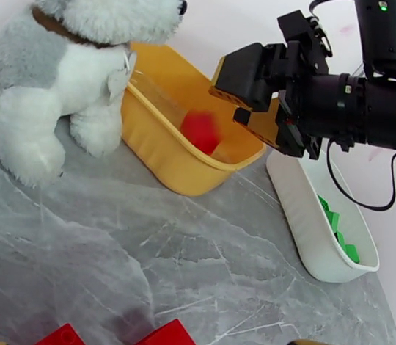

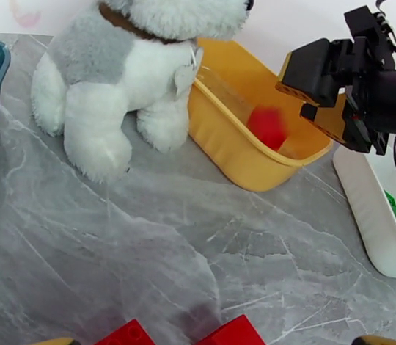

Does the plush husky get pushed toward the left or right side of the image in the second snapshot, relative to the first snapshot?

right

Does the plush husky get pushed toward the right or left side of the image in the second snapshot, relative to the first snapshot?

right

